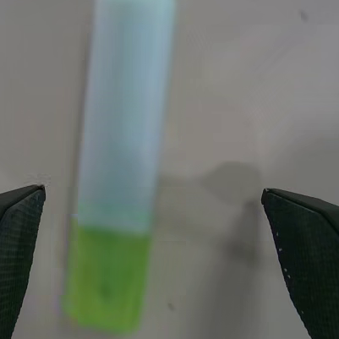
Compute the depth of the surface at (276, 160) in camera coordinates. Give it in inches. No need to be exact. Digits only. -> 4
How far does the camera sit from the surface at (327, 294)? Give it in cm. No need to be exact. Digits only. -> 7
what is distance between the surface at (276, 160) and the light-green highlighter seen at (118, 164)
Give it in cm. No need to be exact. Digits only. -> 5
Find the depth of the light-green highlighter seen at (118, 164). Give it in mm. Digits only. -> 99
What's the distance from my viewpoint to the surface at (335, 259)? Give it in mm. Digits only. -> 72
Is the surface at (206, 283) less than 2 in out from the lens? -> No.
